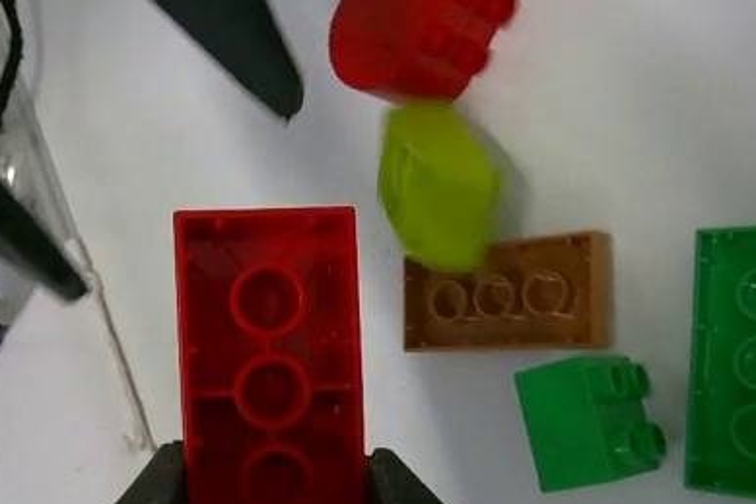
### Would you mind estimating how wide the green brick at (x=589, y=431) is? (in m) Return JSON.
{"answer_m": 0.029}

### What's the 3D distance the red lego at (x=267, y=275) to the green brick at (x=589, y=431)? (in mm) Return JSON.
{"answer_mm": 97}

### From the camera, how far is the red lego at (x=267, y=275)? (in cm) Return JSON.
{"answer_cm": 13.5}

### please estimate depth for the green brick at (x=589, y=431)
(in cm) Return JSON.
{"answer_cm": 18.4}

